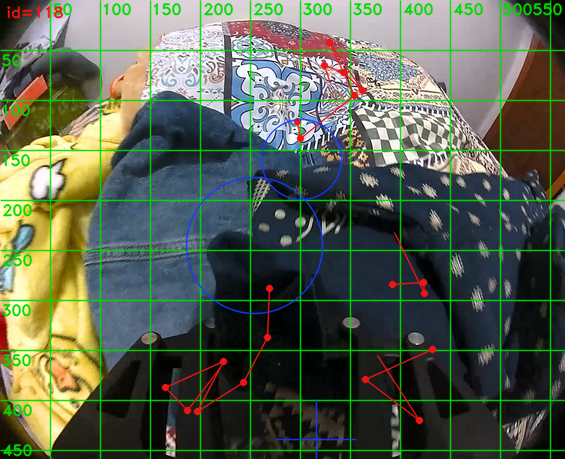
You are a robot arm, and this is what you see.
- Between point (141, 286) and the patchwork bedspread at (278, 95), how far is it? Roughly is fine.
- Straight-line distance, the patchwork bedspread at (278, 95) to point (141, 286): 0.26 m.
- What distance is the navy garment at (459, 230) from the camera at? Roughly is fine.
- The distance from the camera to the navy garment at (459, 230) comes out to 0.11 m.
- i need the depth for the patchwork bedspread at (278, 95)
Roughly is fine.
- From where the picture was taken, the patchwork bedspread at (278, 95) is about 0.24 m away.
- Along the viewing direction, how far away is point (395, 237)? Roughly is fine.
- Point (395, 237) is at a depth of 0.13 m.
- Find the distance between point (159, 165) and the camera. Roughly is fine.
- The range from the camera to point (159, 165) is 0.15 m.
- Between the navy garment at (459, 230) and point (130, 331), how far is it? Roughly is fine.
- The 3D distance between point (130, 331) and the navy garment at (459, 230) comes to 0.23 m.
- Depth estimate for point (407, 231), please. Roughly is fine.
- Relative to the camera, point (407, 231) sits at a depth of 0.12 m.
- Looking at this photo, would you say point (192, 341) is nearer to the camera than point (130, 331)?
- Yes.
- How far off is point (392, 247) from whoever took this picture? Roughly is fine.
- The distance between the lens and point (392, 247) is 0.12 m.
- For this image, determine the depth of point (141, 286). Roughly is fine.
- Point (141, 286) has a depth from the camera of 0.12 m.
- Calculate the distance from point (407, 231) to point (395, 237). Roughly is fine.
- The segment joining point (407, 231) and point (395, 237) has a length of 0.01 m.
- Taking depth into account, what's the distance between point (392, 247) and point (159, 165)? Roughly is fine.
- The 3D distance between point (392, 247) and point (159, 165) comes to 0.19 m.
